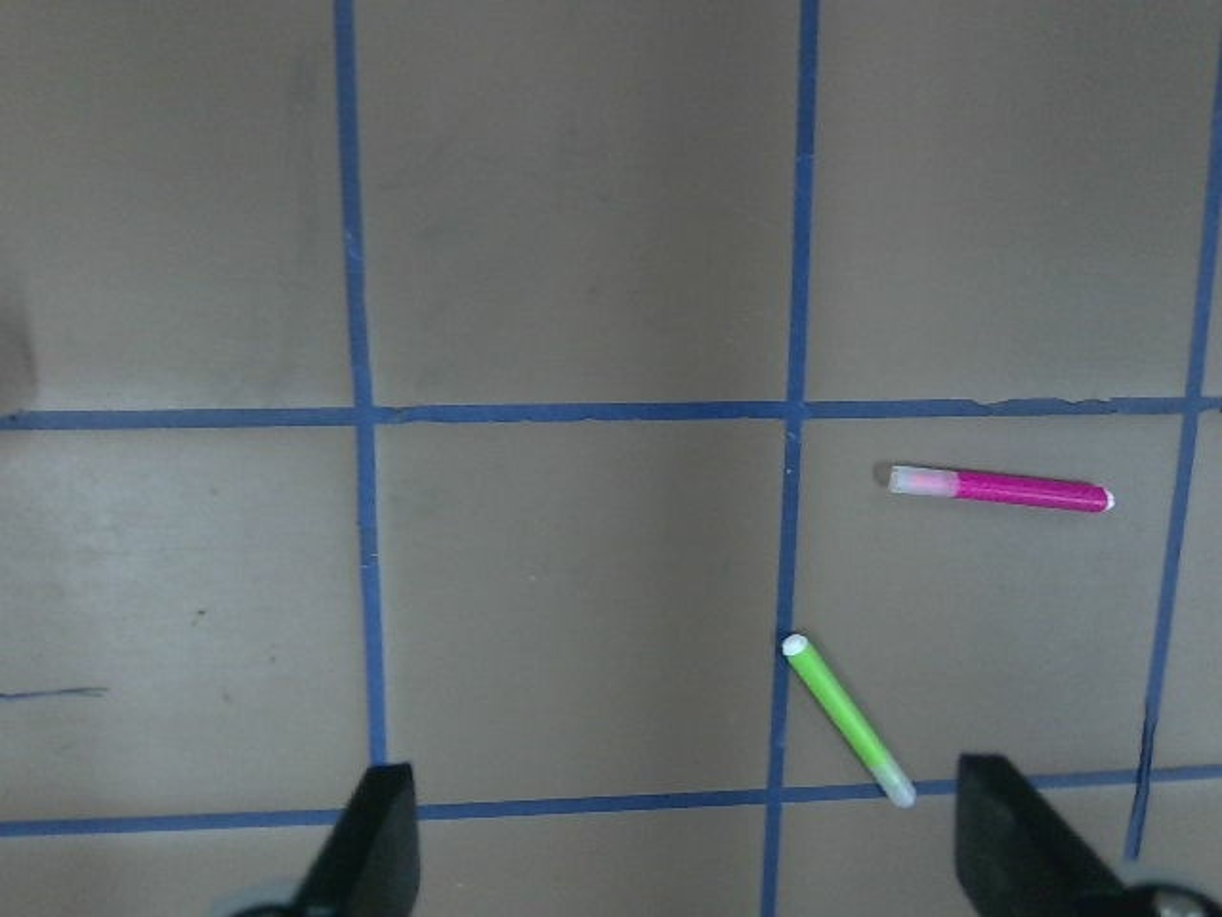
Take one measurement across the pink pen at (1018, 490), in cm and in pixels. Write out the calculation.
Real size ≈ 13.7 cm
Edge pixels: (891, 478), (1113, 499)
Size in pixels = sqrt((1113 - 891)^2 + (499 - 478)^2) = 223 px
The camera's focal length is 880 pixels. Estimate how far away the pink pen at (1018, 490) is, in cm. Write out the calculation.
Distance = focal length * real size / size in pixels = 880 * 13.7 / 223 = 54.1 cm
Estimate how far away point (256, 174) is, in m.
0.452
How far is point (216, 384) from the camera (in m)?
0.470
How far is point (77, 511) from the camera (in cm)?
47.6
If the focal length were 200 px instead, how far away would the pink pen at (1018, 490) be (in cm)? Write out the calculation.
Distance = focal length * real size / size in pixels = 200 * 13.7 / 223 = 12.3 cm
